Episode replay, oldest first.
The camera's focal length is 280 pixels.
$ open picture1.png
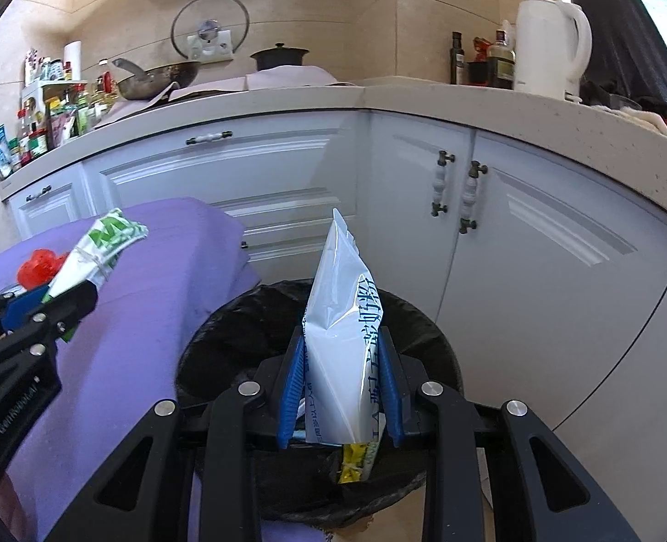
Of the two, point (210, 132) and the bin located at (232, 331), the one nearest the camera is the bin located at (232, 331).
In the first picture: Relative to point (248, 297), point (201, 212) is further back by 5.6 cm.
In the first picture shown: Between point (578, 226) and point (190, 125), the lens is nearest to point (578, 226).
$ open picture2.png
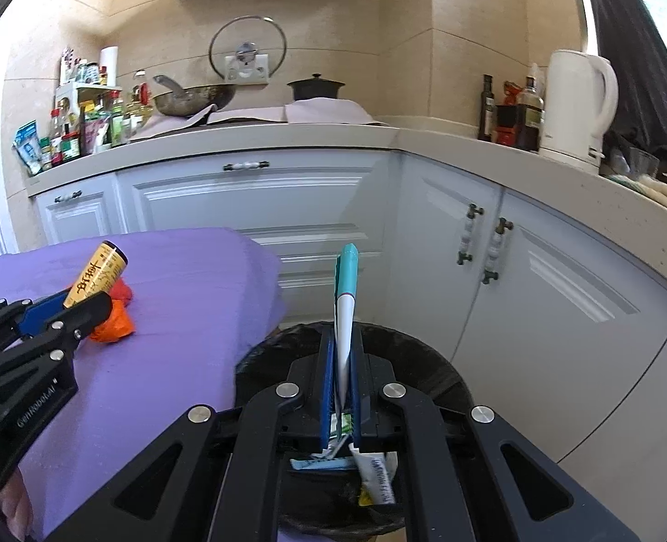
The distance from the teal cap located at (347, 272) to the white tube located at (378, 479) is 27.3 cm.
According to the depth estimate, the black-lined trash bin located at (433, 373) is 30.5 cm from the camera.
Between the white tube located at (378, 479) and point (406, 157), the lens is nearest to the white tube located at (378, 479).
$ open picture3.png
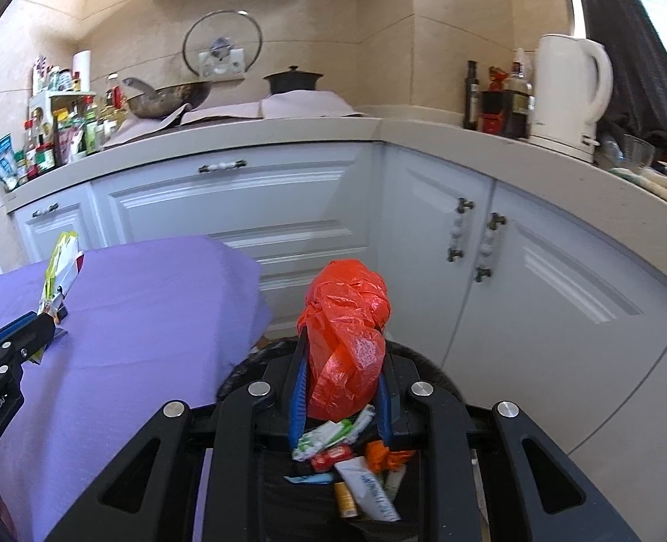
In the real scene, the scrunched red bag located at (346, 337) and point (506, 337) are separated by 40.3 cm, point to point.
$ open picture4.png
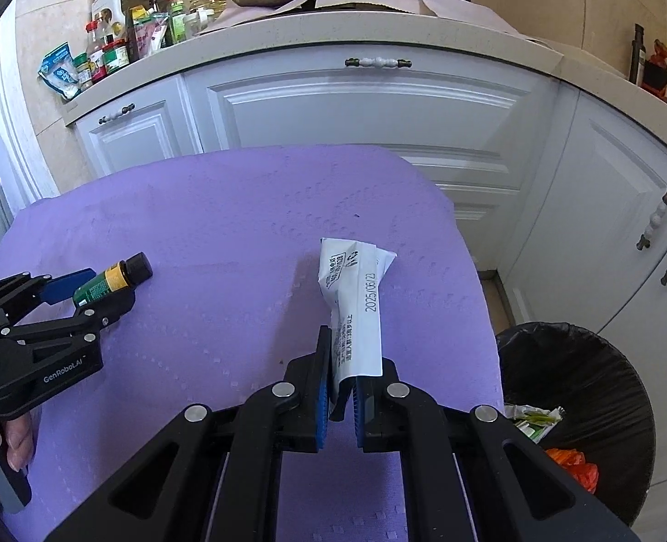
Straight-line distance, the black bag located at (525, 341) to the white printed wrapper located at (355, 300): 20.2 cm.
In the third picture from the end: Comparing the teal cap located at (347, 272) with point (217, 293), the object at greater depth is point (217, 293).
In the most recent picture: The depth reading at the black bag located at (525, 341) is 20.9 cm.
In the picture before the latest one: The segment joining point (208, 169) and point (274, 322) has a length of 52.8 cm.
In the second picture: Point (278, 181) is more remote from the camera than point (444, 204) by 13.8 cm.
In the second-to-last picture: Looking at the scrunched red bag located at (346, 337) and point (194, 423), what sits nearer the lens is point (194, 423).
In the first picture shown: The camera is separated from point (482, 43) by 56.1 cm.
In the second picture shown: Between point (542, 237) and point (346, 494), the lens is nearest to point (346, 494).
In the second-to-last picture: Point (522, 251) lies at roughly 33.7 cm from the camera.
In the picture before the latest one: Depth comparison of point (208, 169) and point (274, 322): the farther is point (274, 322).
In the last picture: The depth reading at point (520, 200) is 60.8 cm.
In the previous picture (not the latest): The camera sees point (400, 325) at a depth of 78.0 cm.
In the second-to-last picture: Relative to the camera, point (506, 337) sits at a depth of 38.3 cm.
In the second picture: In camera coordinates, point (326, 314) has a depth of 95.9 cm.
